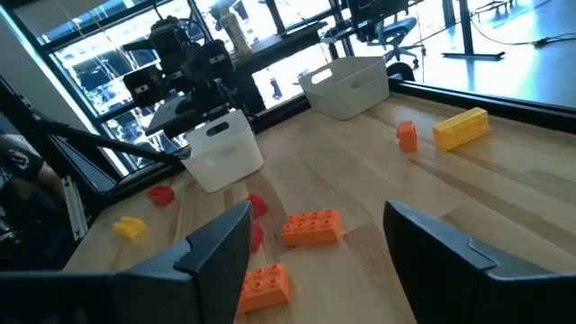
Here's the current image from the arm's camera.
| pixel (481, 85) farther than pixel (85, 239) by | 175.5 centimeters |
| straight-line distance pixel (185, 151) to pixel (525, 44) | 325.9 centimeters |
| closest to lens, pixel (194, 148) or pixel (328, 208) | Pixel (328, 208) |
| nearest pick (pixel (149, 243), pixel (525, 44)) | Pixel (149, 243) |
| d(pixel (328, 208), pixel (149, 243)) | 30.6 centimeters |
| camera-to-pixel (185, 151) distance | 72.7 centimeters |
